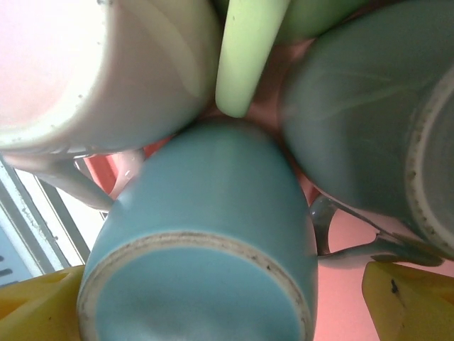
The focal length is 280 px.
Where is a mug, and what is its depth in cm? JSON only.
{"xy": [203, 255], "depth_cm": 6.0}
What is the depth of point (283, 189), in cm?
8.6
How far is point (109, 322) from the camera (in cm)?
6.6
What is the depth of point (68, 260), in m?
0.19
